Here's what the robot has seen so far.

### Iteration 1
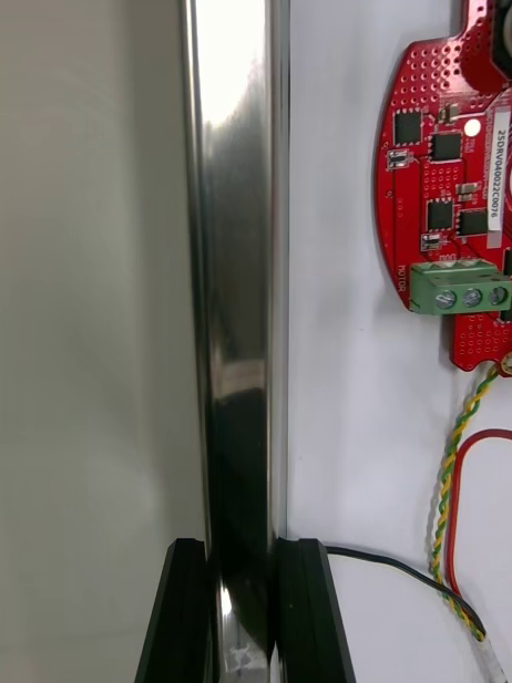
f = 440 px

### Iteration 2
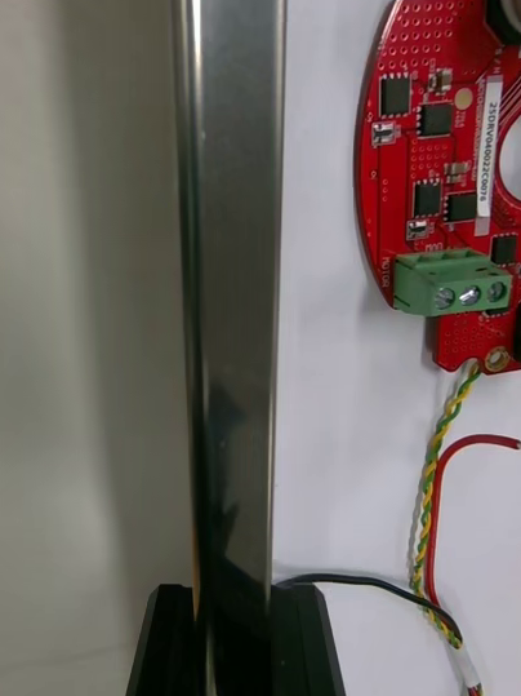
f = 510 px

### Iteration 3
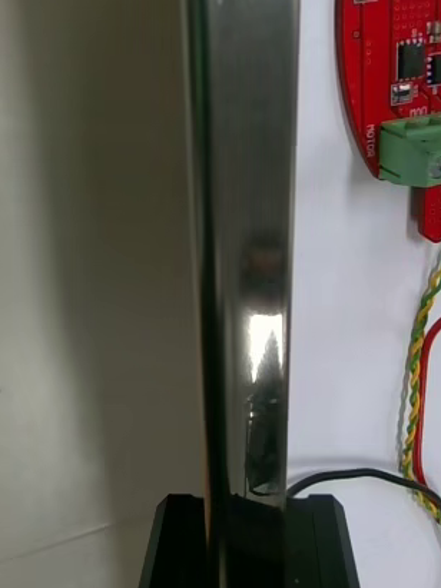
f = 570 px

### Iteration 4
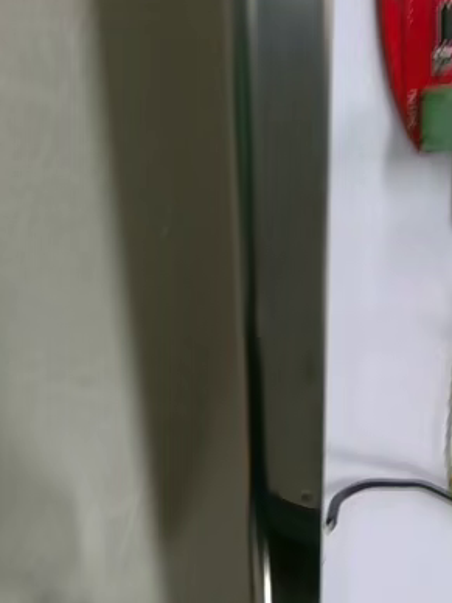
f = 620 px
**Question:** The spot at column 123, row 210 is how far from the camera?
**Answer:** approximately 96 mm

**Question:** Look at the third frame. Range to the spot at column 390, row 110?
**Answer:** approximately 123 mm

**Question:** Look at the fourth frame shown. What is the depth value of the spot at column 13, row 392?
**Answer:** approximately 97 mm

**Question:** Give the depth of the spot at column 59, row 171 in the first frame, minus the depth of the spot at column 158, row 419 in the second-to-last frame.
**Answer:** -42 mm

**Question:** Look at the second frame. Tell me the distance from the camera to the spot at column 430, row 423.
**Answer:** approximately 137 mm

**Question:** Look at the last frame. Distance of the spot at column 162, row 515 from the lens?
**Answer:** approximately 117 mm

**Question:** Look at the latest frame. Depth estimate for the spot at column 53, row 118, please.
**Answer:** approximately 88 mm

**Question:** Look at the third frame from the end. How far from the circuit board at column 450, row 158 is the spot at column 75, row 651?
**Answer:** approximately 144 mm

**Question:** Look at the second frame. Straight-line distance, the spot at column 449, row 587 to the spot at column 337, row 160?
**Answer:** approximately 141 mm

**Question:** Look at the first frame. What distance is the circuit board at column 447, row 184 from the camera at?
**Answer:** approximately 103 mm

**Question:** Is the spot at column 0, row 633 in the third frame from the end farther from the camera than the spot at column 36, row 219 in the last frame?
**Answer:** yes

